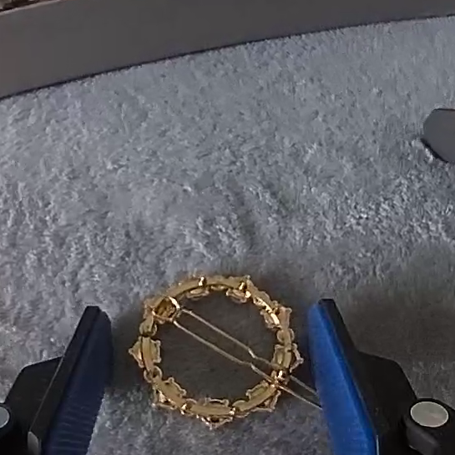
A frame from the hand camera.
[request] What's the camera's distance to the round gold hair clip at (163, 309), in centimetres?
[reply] 12.6
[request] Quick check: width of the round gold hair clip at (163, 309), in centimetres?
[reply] 3.7
